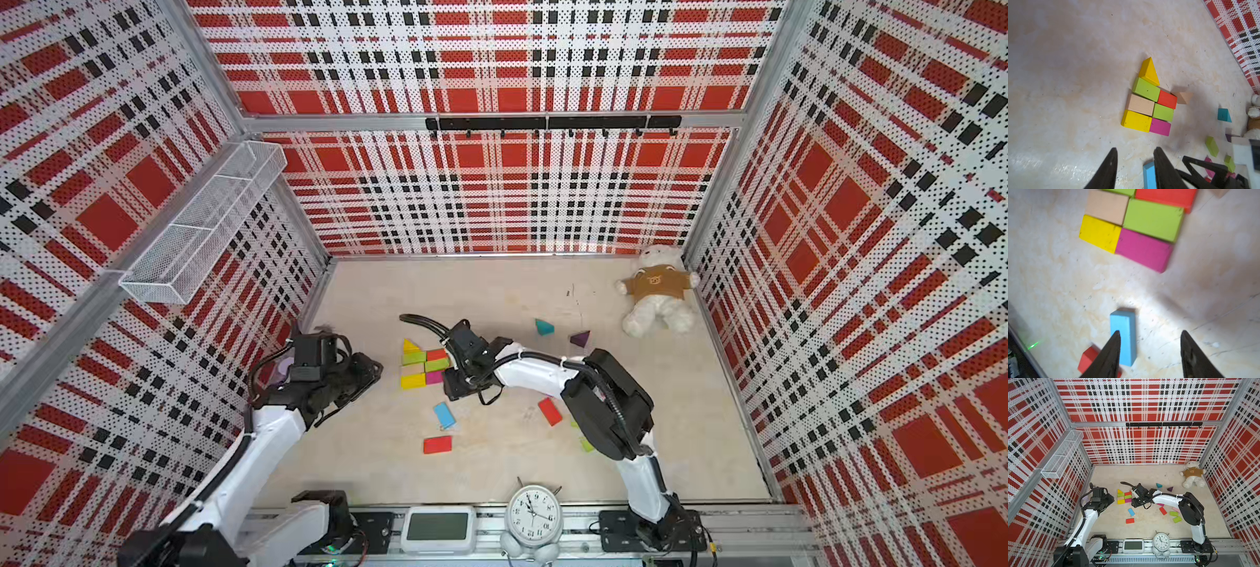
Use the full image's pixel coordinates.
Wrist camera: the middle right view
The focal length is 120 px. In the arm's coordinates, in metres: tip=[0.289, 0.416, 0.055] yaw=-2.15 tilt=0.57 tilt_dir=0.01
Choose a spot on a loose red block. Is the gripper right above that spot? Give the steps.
Loose red block: pixel (1088, 357)
Where the gripper would land: (1159, 319)
Gap right in the image: about -0.099 m
Gap up in the image: about -0.059 m
Image right, in the arm's axes = (cos(yaw), sin(yaw)) = (cos(-2.15), sin(-2.15)) = (-0.547, -0.837)
Image up, in the arm's axes = (-sin(yaw), cos(yaw)) = (0.837, -0.547)
Move = gap right * image right + gap up * image up = -0.099 * (-0.547, -0.837) + (-0.059) * (0.837, -0.547) = (0.005, 0.115) m
Target = tip + move = (0.289, 0.416) + (0.005, 0.115) = (0.294, 0.531) m
Distance to move = sqrt(0.005^2 + 0.115^2) = 0.115 m
Lined up (within 0.02 m)? 0.115 >= 0.02, so no
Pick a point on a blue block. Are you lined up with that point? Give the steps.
Blue block: pixel (1124, 322)
Where the gripper would land: (1159, 319)
Gap right in the image: about -0.038 m
Gap up in the image: about -0.004 m
Image right, in the arm's axes = (cos(yaw), sin(yaw)) = (cos(-2.15), sin(-2.15)) = (-0.547, -0.837)
Image up, in the arm's axes = (-sin(yaw), cos(yaw)) = (0.837, -0.547)
Move = gap right * image right + gap up * image up = -0.038 * (-0.547, -0.837) + (-0.004) * (0.837, -0.547) = (0.017, 0.034) m
Target = tip + move = (0.289, 0.416) + (0.017, 0.034) = (0.306, 0.450) m
Distance to move = sqrt(0.017^2 + 0.034^2) = 0.038 m
Lined up (within 0.02 m)? 0.038 >= 0.02, so no
